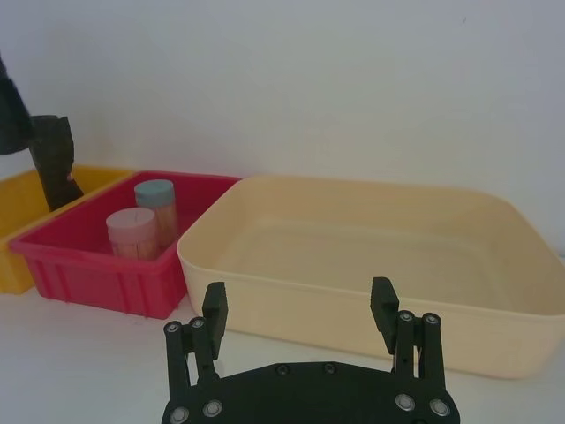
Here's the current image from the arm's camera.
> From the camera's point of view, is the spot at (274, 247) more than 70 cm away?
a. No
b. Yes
a.
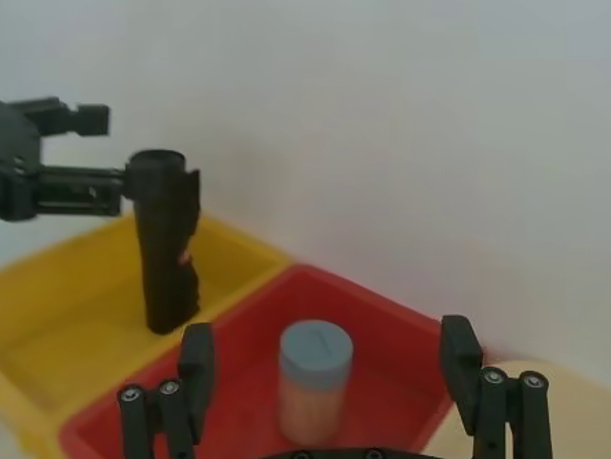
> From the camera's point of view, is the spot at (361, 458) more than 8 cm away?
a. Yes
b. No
a.
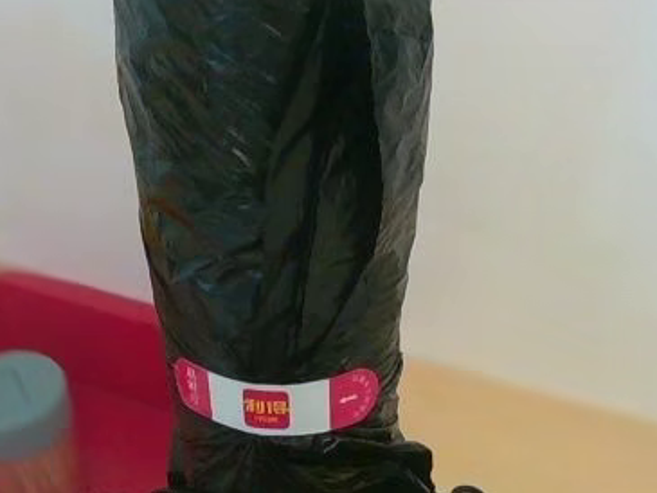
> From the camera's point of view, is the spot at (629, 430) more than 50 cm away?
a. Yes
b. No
b.
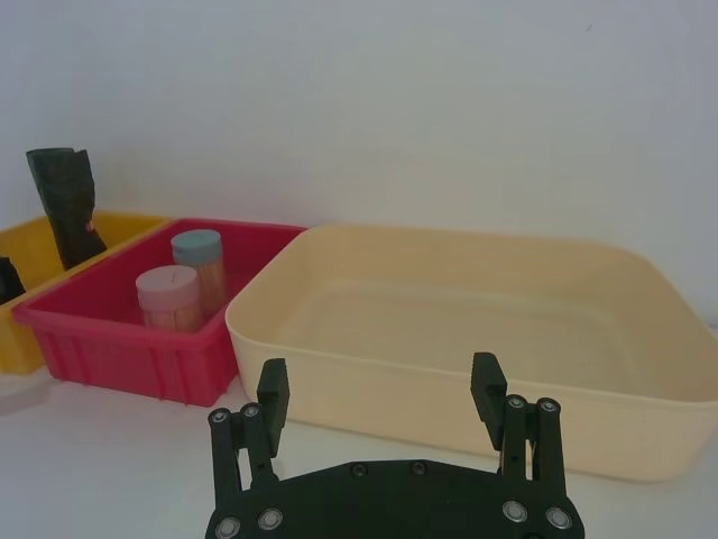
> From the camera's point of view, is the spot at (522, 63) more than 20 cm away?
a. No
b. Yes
b.
